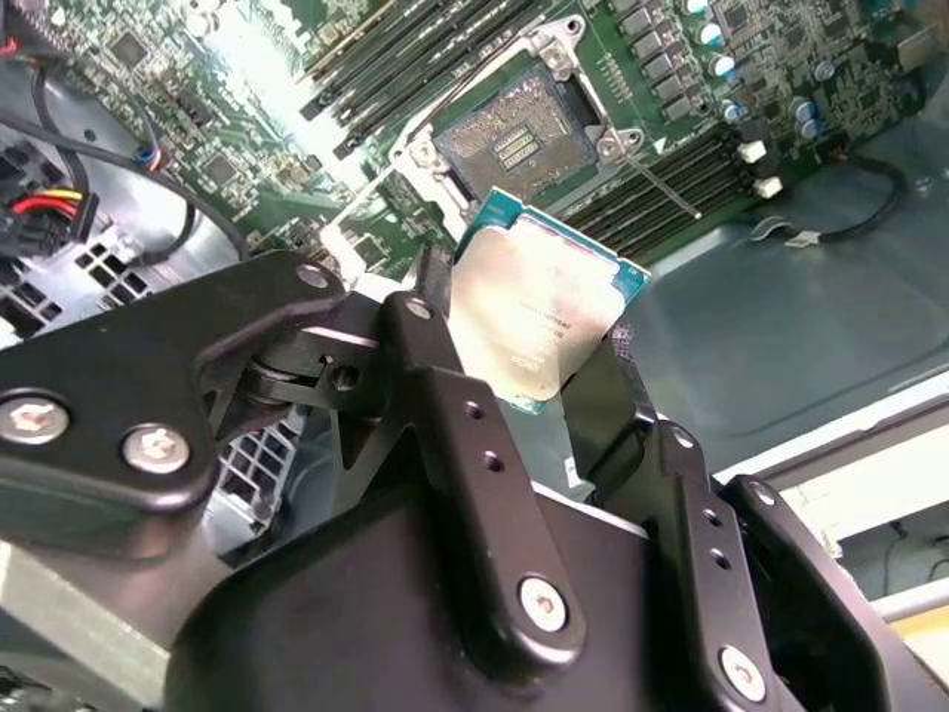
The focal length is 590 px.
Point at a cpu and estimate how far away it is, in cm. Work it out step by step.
Pixel: (543, 309)
Edge pixels: (452, 264), (595, 346)
Size in the image = √((595 − 452)² + (346 − 264)²) = 165 px
Physical size ≈ 4.3 cm
Distance from the camera = focal length × physical size ÷ size in the image = 590 × 4.3 ÷ 165 = 15.4 cm
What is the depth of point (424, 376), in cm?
8.9
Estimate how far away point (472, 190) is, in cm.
28.0
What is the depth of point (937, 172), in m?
0.222
